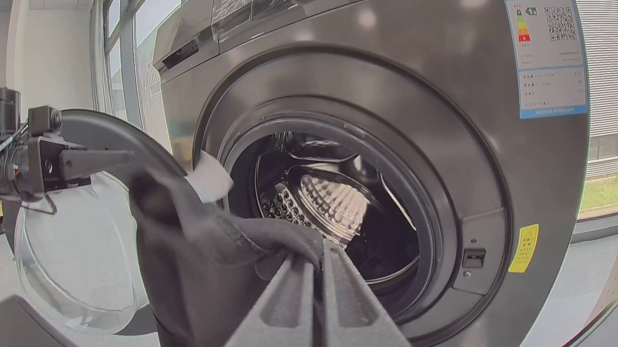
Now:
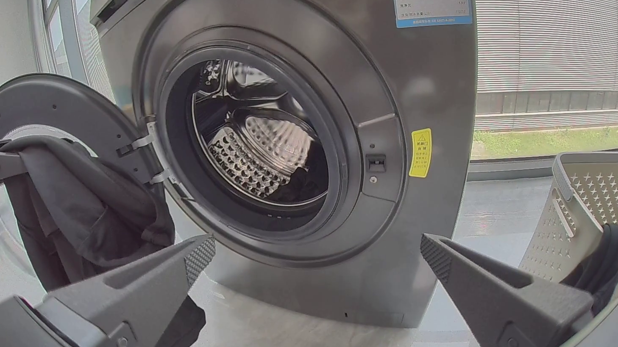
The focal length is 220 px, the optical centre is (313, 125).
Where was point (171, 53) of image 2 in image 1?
[245, 115]
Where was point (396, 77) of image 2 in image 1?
[511, 170]
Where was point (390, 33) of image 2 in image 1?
[511, 123]
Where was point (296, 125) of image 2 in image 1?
[356, 190]
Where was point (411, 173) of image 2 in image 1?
[510, 269]
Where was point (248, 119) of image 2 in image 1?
[304, 178]
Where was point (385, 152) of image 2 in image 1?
[486, 247]
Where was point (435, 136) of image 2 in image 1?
[541, 231]
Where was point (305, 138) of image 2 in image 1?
[366, 205]
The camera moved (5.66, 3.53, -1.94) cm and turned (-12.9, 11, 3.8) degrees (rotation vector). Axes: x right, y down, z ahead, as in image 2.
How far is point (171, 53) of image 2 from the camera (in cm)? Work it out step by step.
Same point in image 1: (245, 115)
Lens distortion: too large to triangulate
Depth ≈ 27.0 cm
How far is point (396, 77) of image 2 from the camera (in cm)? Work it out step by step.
Same point in image 1: (511, 170)
Lens distortion: too large to triangulate
Depth ≈ 18.8 cm
